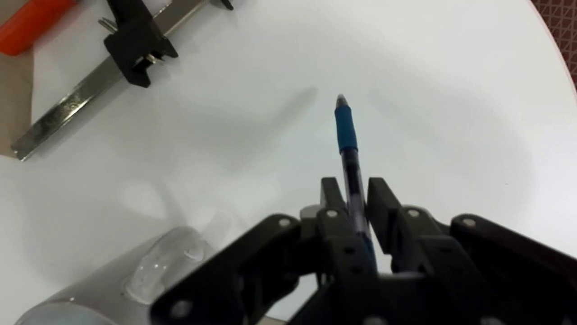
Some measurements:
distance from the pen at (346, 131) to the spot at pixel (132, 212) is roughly 21.4 cm
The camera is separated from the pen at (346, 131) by 19.3 cm.
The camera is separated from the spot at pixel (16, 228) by 32.1 cm.
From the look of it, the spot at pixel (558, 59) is 22.9 cm from the camera.
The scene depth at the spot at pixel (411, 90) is 24.6 cm.
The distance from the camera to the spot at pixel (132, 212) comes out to 29.8 cm.
